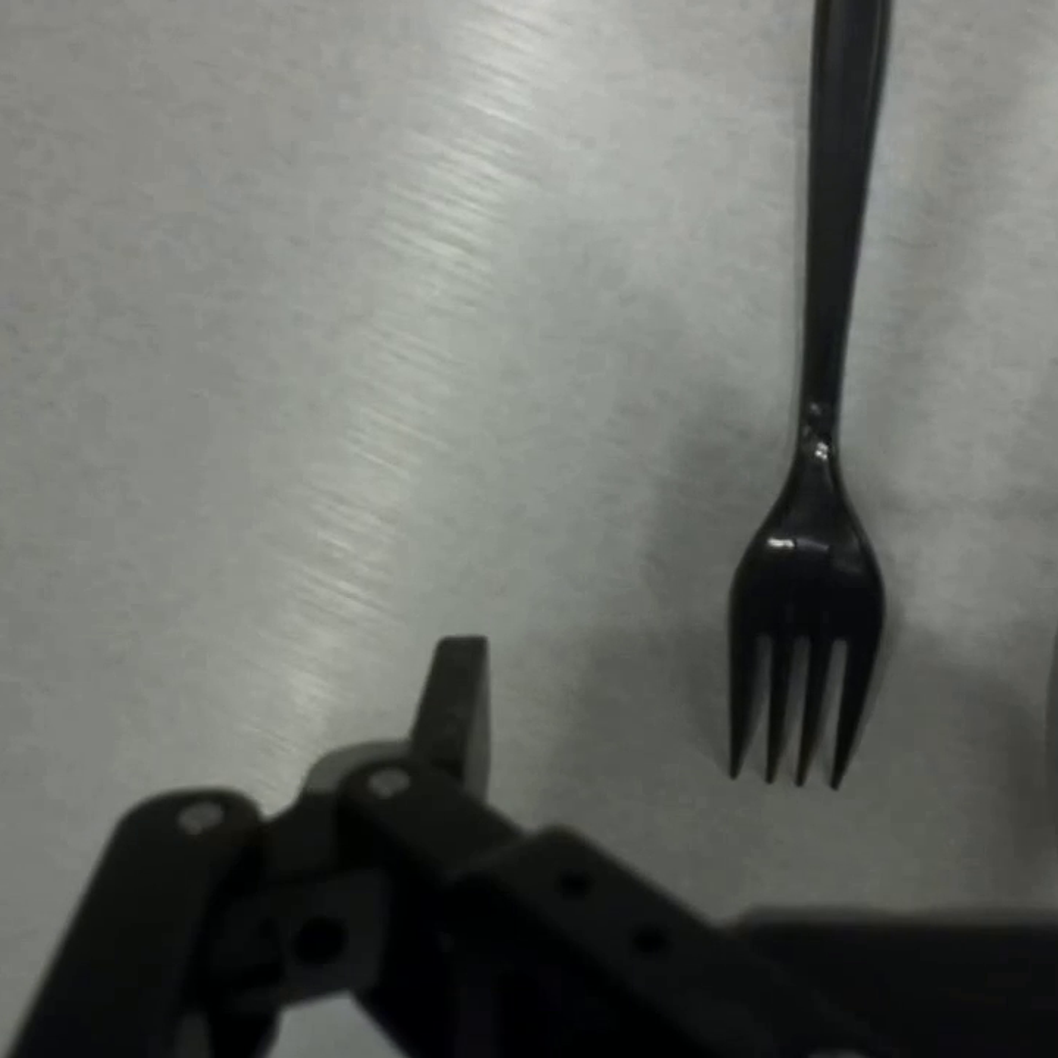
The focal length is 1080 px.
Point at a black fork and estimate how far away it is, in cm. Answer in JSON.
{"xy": [810, 567], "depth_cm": 19.9}
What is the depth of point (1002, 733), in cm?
20.9
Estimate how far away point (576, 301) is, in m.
0.202
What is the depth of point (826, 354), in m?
0.192
